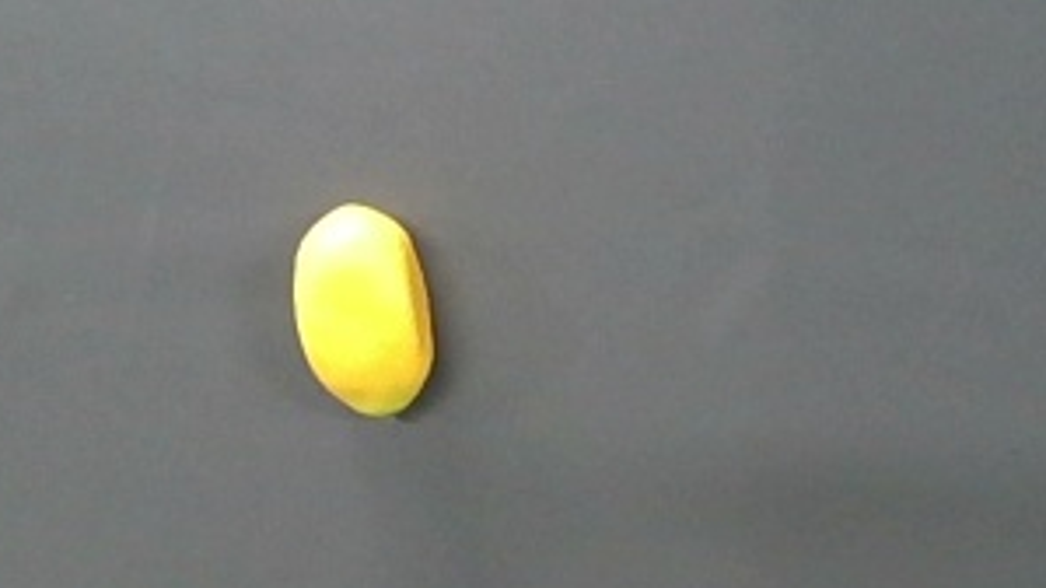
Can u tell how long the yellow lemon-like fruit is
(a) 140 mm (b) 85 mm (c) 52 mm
b
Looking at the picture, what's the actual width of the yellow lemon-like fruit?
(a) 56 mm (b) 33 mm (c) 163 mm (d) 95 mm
a
